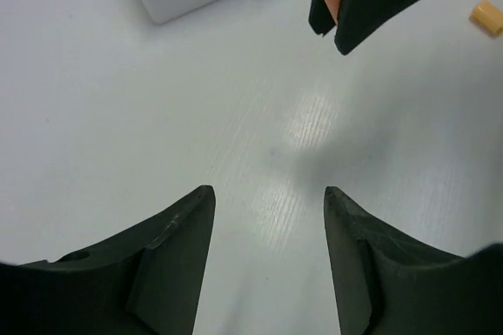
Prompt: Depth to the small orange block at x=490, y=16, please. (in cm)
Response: 40.6 cm

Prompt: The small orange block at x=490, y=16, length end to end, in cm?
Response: 4.0 cm

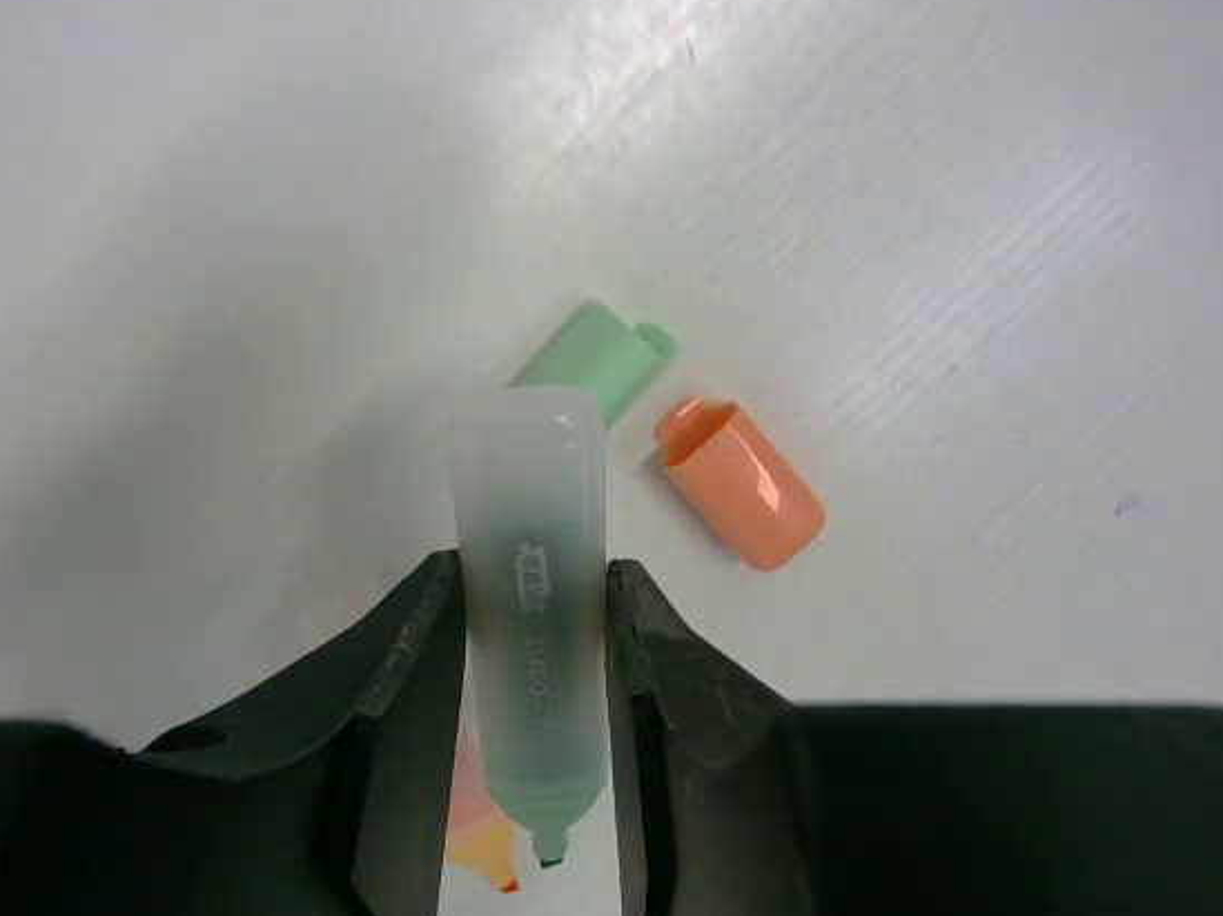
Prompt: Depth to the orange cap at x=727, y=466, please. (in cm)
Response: 20.4 cm

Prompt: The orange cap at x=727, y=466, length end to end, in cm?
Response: 4.6 cm

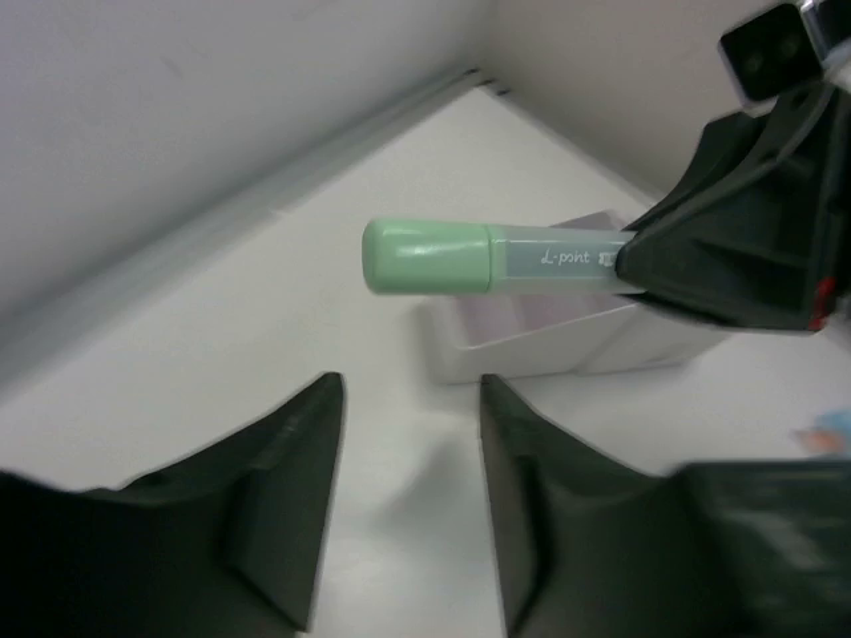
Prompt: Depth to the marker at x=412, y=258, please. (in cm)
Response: 15.7 cm

